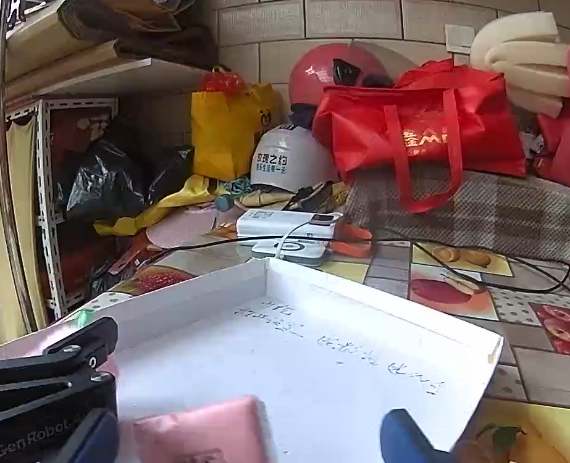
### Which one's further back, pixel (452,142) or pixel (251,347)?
Pixel (452,142) lies farther out.

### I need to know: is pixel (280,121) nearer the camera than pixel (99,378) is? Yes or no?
No.

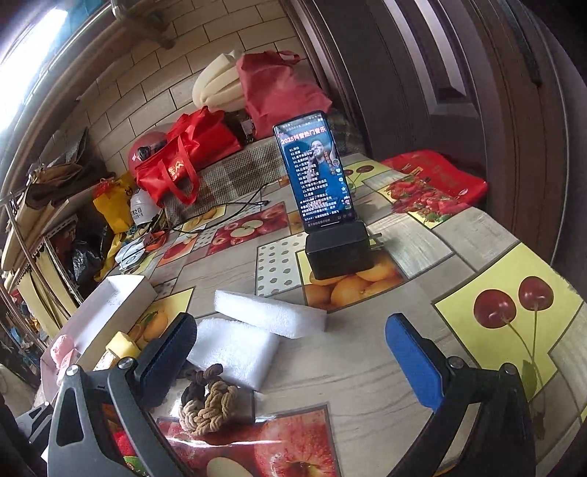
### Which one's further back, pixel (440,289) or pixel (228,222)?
Pixel (228,222) lies farther out.

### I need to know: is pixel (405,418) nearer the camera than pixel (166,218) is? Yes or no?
Yes.

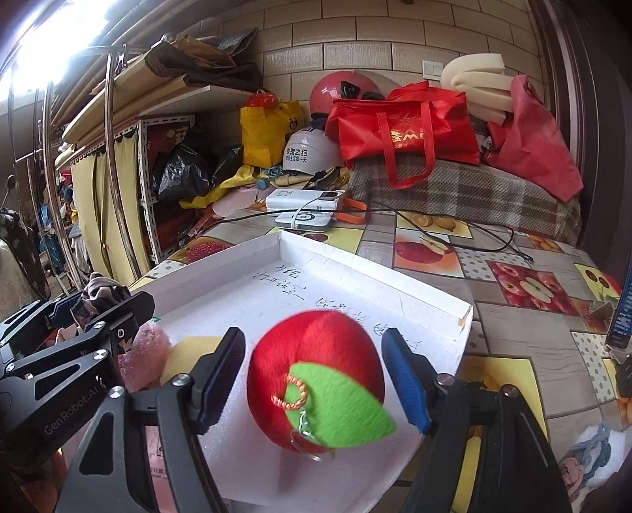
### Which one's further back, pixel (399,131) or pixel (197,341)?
Pixel (399,131) lies farther out.

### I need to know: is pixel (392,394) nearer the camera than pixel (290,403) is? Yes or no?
No.

